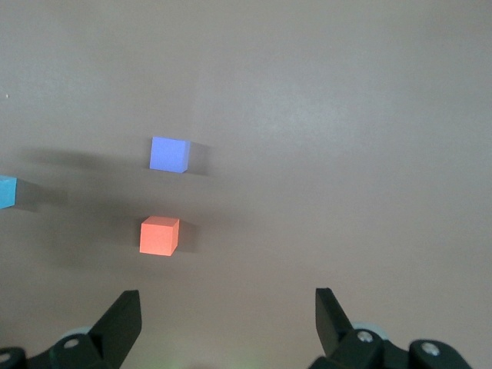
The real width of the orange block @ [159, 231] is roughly 71 millimetres.
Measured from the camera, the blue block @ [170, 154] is 549 millimetres away.
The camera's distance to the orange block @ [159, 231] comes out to 578 millimetres.
